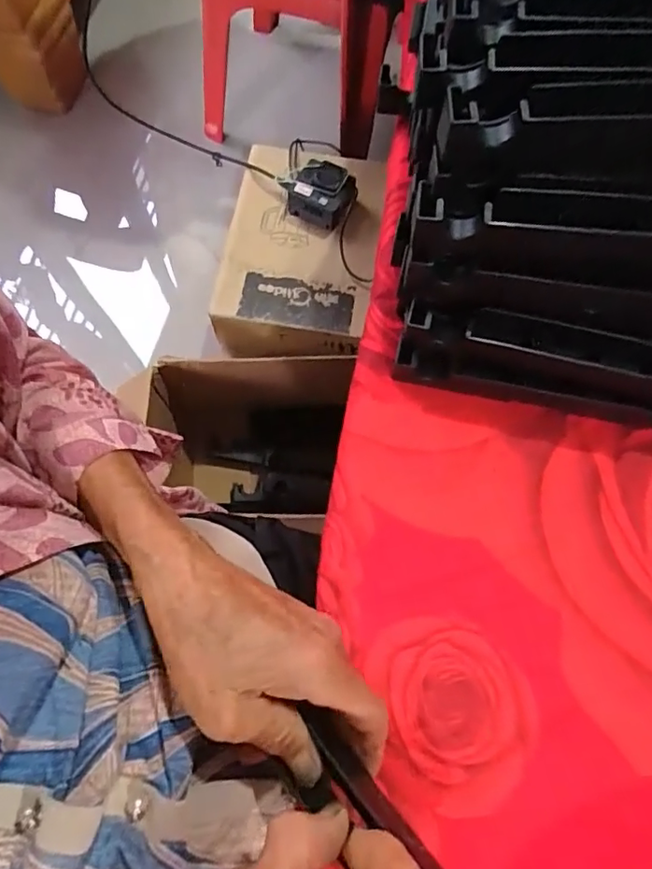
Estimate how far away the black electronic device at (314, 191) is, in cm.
78.6
